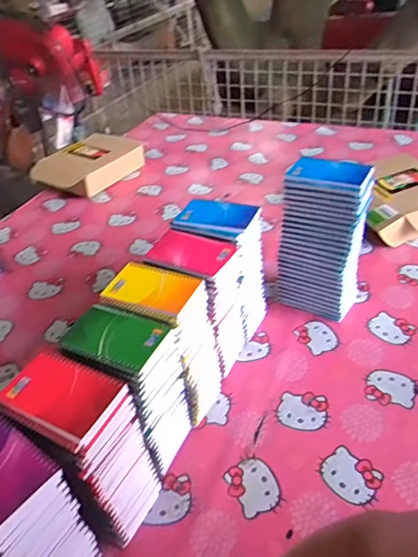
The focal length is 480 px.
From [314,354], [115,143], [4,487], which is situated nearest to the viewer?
[4,487]

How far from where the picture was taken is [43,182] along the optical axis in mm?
1500

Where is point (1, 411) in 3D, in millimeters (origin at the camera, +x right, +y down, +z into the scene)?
(-239, 152, 545)

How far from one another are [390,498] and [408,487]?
0.108ft

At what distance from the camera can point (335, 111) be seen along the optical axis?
75.40 inches

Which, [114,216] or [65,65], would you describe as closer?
[114,216]

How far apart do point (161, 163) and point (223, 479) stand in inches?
47.59

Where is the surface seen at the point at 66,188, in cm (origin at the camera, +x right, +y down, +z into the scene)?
(-44.5, -28.2, 148.0)

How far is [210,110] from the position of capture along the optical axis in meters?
2.081

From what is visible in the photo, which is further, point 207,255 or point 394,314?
point 394,314

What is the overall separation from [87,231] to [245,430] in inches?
30.66

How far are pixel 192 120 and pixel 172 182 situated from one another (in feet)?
1.872

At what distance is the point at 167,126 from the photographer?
1918 millimetres

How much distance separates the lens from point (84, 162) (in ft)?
5.130

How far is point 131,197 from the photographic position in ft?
4.899

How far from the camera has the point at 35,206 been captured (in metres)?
1.497

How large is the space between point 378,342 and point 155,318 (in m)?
0.491

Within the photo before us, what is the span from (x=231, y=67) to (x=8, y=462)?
1.781 meters

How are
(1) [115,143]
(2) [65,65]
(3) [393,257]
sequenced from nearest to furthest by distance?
(3) [393,257] < (1) [115,143] < (2) [65,65]

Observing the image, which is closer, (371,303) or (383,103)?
(371,303)

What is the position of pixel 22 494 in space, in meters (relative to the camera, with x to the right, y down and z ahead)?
(-0.180, 0.208, 0.459)

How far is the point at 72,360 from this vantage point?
0.592 m

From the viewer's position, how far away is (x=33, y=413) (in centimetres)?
53.2
